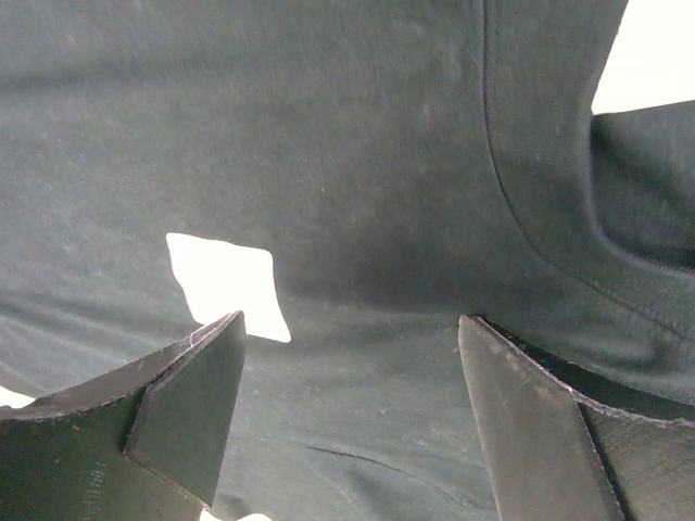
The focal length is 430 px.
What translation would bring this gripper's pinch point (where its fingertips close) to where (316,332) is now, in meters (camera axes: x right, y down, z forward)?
(-0.015, 0.009, 0.030)

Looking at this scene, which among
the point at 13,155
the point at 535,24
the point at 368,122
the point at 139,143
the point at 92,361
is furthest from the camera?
the point at 92,361

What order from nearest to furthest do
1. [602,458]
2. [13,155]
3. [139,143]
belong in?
[602,458] < [139,143] < [13,155]

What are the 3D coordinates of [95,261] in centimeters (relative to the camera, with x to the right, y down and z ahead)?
(-12.4, -0.3, 20.1)

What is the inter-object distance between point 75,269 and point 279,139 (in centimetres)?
14.5

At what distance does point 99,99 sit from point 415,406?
0.17 m

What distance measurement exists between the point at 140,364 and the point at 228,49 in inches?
3.52

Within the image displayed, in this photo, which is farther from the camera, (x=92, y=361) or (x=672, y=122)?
(x=92, y=361)

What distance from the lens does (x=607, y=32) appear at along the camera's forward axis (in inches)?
3.63

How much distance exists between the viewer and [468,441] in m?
0.19

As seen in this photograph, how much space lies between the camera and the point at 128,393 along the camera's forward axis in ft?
0.25

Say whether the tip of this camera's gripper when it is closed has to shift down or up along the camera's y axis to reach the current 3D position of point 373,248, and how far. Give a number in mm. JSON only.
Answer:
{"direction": "up", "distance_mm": 24}

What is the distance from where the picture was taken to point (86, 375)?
277 millimetres

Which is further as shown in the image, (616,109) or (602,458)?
(616,109)

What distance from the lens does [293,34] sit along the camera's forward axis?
4.48 inches

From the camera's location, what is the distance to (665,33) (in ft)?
0.29

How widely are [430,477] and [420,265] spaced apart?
0.426 ft

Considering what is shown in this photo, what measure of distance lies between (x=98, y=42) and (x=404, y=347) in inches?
5.84

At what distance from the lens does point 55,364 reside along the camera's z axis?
0.28m

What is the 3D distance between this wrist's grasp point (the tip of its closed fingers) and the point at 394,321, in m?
0.02

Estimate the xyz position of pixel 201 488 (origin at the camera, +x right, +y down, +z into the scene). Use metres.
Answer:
(-0.038, 0.055, 0.105)

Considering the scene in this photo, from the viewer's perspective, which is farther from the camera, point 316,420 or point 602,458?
point 316,420

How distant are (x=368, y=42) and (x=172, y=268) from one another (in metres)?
0.13

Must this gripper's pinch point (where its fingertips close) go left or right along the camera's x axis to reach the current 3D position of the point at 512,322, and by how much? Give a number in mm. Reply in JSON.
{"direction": "right", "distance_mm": 54}

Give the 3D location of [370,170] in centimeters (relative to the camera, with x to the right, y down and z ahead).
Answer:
(0.4, -2.9, 13.0)

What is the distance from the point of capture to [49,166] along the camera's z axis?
0.571ft

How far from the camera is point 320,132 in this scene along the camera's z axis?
12.8cm
